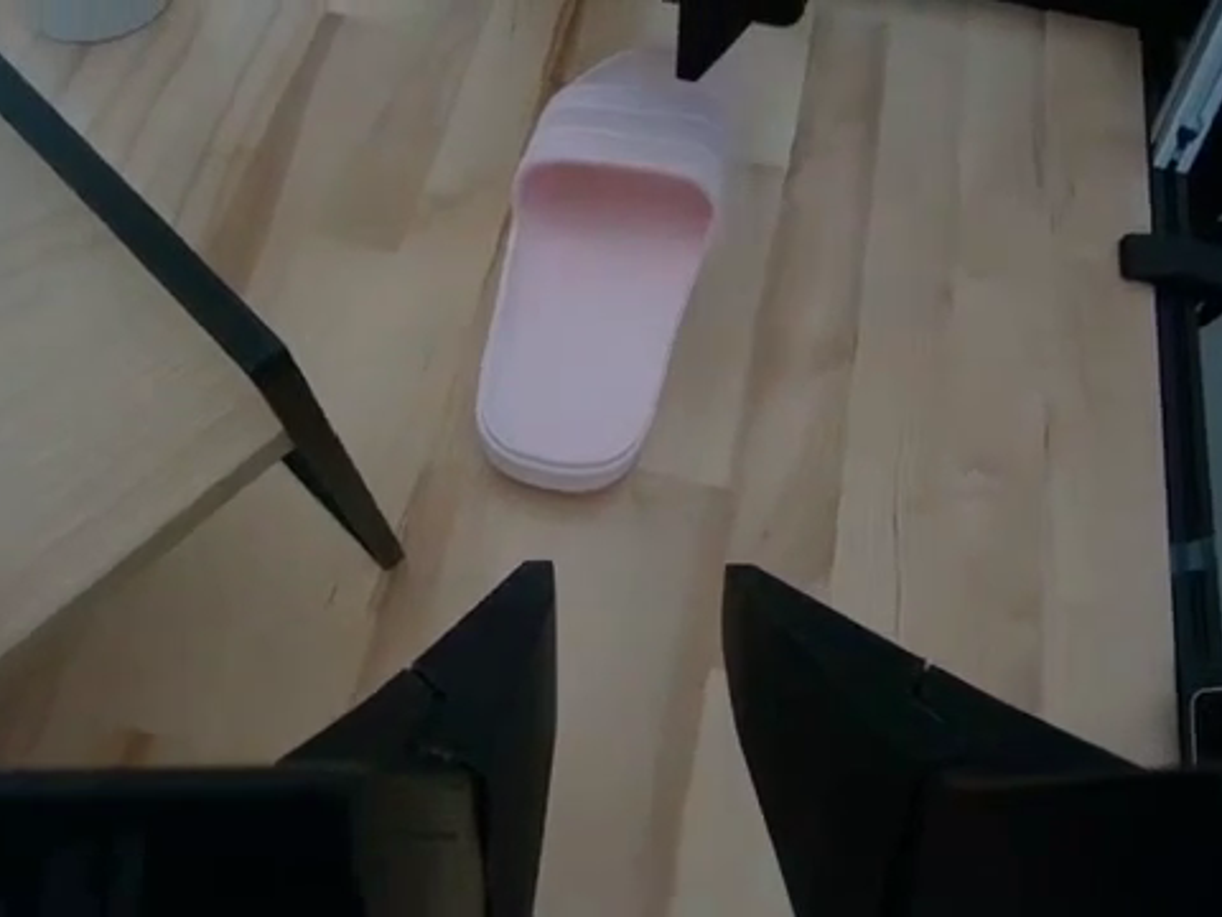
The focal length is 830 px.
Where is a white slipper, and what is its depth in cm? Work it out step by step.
Pixel: (619, 179)
Opposite edges: (505, 252), (690, 286)
Span in pixels = √((690 − 505)² + (286 − 252)²) = 188 px
True span ≈ 8.8 cm
Depth = focal length × true span / span in pixels = 830 × 8.8 / 188 = 38.9 cm
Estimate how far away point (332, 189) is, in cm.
42.7
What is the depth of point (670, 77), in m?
0.421
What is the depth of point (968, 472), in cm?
38.3
